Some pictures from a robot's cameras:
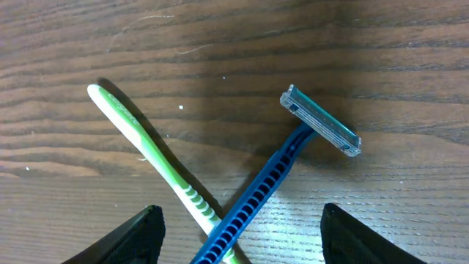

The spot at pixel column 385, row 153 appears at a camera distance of 11.7 cm.
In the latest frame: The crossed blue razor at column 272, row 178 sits 12.0 cm from the camera.
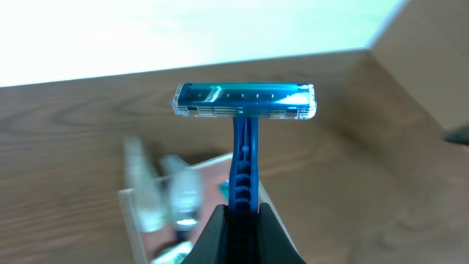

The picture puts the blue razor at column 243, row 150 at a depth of 8.5 cm.
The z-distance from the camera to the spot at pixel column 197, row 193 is 29.9 cm.
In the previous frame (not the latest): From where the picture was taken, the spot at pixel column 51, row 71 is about 16.9 cm away.
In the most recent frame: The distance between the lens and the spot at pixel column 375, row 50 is 87.7 cm.
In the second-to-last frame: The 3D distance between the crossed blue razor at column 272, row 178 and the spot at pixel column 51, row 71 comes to 17.2 cm.
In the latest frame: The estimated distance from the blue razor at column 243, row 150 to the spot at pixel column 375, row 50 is 99.6 cm.
